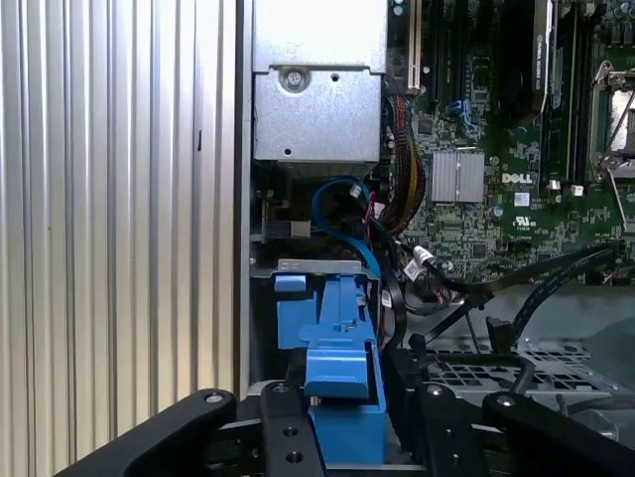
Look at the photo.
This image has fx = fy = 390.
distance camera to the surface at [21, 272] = 36.4 cm
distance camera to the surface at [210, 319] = 36.6 cm
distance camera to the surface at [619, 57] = 33.0 cm
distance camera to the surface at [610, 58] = 33.0 cm
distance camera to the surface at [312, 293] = 21.2 cm
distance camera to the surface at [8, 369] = 36.9 cm
